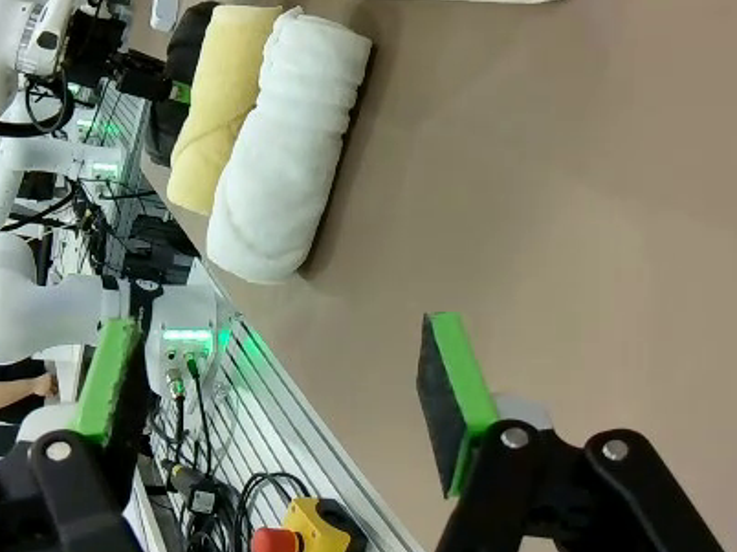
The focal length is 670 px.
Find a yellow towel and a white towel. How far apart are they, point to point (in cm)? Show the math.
Yellow towel: pixel (224, 90), depth ≈ 64.9 cm
White towel: pixel (274, 191), depth ≈ 49.3 cm
Offset across the image ≈ 11.0 cm
Depth offset = 64.9 − 49.3 = 15.6 cm
Straight-line distance = √(offset across the image² + depth offset²) = √(11.0² + 15.6²) = 19.1 cm
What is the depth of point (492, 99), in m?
0.380
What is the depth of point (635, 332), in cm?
26.1
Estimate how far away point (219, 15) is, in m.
0.662
